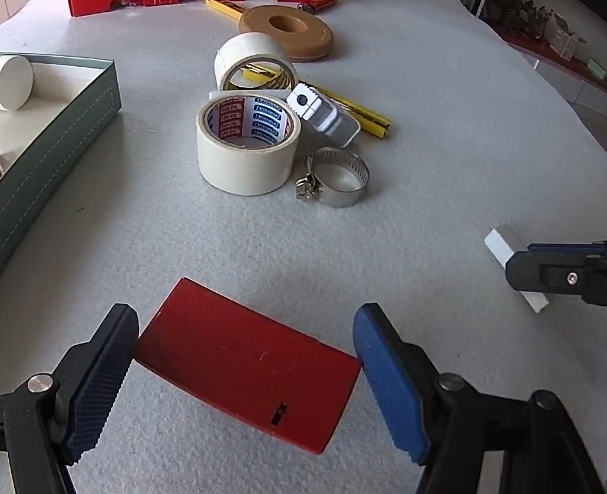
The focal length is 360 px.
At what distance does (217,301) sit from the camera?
0.11 meters

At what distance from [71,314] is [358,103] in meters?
0.23

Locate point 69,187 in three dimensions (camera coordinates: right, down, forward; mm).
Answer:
(-122, -30, 159)

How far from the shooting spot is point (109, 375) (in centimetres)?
8.2

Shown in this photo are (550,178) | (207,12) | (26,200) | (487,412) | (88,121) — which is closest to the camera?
(487,412)

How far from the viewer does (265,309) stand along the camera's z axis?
0.15 meters

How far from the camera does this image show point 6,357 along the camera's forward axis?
10.7 centimetres

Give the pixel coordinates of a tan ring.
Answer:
(287, 26)

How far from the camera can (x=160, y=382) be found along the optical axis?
0.401 feet

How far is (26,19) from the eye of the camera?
26.8 cm

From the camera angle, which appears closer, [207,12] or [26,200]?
[26,200]

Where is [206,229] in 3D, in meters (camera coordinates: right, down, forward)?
(-0.045, -0.008, 0.164)

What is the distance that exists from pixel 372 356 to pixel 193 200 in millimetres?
116

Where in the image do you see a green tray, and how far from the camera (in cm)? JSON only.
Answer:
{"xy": [42, 174], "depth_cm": 13.9}

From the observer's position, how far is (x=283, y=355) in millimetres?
108

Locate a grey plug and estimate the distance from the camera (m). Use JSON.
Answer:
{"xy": [322, 112], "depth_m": 0.178}

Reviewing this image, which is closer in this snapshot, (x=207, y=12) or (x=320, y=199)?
(x=320, y=199)

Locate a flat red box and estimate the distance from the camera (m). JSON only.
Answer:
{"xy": [248, 372], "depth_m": 0.104}

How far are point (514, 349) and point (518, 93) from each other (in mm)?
333

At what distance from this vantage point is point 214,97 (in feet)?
0.61

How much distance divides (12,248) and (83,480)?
110mm
